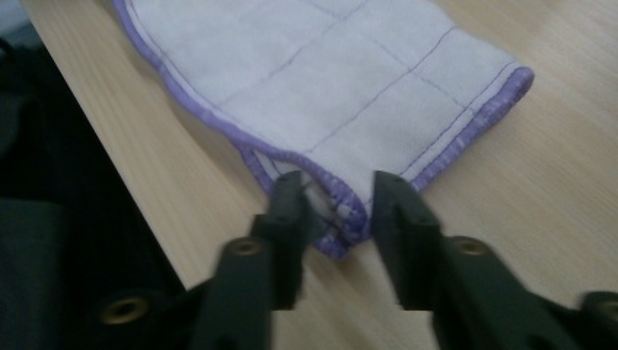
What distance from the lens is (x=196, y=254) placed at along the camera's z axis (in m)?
0.131

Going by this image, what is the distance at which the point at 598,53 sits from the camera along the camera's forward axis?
0.172m

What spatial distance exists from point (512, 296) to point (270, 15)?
0.177 meters

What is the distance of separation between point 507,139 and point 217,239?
0.142 meters

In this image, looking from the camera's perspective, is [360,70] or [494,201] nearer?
[494,201]

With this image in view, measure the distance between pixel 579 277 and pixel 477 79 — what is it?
95mm

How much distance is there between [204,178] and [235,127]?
0.114 ft

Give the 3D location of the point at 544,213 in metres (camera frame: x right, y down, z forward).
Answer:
(0.102, 0.017, 0.135)

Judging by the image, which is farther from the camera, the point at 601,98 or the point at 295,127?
the point at 601,98

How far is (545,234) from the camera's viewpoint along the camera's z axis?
0.432 feet

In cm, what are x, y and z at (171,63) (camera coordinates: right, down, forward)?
(-6.9, -5.6, 15.8)

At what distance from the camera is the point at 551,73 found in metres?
0.167

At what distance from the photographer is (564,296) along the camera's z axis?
0.122 meters

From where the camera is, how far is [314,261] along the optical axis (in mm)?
129

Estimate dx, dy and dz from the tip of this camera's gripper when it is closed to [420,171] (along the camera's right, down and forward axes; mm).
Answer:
(35, -8, 12)

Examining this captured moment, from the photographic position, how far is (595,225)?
13.3 centimetres

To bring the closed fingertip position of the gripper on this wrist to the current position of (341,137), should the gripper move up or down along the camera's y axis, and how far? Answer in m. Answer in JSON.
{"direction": "up", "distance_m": 0.022}

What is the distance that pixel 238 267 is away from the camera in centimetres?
6.1

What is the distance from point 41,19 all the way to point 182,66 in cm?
11.0

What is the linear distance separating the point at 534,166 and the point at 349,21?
0.395 feet

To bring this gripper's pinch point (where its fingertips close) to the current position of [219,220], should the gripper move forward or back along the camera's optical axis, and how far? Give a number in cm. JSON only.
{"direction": "forward", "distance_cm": 2.4}

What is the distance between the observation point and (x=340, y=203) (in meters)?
0.099

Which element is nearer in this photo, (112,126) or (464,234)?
(464,234)

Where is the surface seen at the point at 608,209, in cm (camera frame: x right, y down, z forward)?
(12.9, 1.5, 13.6)

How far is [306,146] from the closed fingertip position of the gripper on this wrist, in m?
0.025
